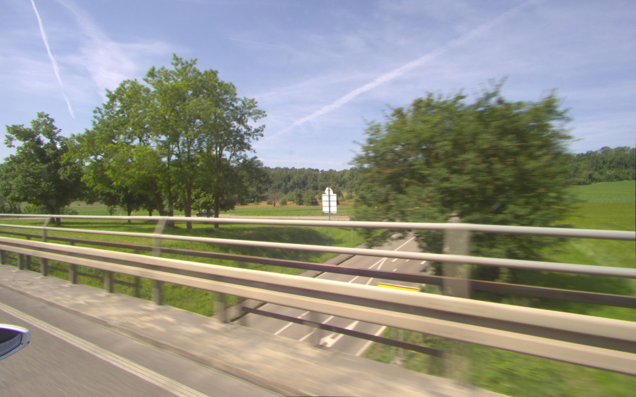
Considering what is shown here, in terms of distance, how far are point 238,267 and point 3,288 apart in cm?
2036

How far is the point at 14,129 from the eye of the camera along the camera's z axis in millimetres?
34014

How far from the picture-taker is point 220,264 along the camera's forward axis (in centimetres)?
2529

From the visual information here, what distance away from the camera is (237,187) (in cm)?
3425

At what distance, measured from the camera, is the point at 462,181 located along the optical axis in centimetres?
972

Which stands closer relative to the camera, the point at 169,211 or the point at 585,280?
the point at 585,280

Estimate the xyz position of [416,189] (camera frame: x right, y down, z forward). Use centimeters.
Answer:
(335, -50, 1106)

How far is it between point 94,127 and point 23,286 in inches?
1175

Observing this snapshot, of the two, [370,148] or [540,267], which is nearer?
[370,148]

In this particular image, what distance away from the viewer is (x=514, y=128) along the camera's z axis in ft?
34.5

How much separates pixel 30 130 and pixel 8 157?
3738mm

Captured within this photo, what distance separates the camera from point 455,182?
9.70 m

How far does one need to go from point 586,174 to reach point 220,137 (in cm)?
2607

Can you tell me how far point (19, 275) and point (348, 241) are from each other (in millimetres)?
35790

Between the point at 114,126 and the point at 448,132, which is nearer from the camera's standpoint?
the point at 448,132

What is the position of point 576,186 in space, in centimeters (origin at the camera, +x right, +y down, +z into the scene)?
(856, -58, 1081)

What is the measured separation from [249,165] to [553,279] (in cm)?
2675

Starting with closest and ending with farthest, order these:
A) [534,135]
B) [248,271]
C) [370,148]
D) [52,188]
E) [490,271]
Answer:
[534,135]
[370,148]
[490,271]
[248,271]
[52,188]

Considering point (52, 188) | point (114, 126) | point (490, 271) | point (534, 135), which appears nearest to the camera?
point (534, 135)

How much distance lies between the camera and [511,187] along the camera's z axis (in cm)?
1173

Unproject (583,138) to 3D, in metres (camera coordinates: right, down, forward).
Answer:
(8.27, -1.98, 10.16)

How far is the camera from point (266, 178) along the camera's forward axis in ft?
115

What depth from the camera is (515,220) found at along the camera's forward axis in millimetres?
10102
